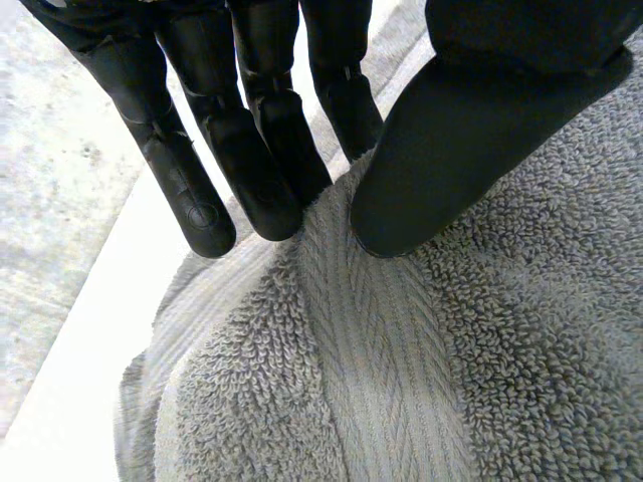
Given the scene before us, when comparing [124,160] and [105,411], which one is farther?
[124,160]

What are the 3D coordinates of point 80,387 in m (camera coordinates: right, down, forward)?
(-0.230, 0.136, 0.371)

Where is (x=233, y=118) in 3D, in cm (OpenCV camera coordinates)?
(-2.8, -3.9, 12.3)

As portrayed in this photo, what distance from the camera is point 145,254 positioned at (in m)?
0.44

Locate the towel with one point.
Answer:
[402,382]

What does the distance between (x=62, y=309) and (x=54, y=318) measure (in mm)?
14

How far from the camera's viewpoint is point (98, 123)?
569 mm

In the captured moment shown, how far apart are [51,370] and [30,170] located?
25.2 centimetres

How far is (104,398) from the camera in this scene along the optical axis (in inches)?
12.96

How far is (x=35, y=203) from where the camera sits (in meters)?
0.50

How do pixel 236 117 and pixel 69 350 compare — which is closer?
pixel 236 117

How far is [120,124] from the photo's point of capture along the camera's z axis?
23.37 inches

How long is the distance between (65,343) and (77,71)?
379mm

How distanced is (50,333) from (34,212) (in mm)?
155

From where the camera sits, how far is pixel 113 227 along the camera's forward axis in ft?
1.85

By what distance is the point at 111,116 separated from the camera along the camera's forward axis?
1.917ft

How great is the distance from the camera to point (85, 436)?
31.6 centimetres

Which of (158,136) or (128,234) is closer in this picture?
(158,136)
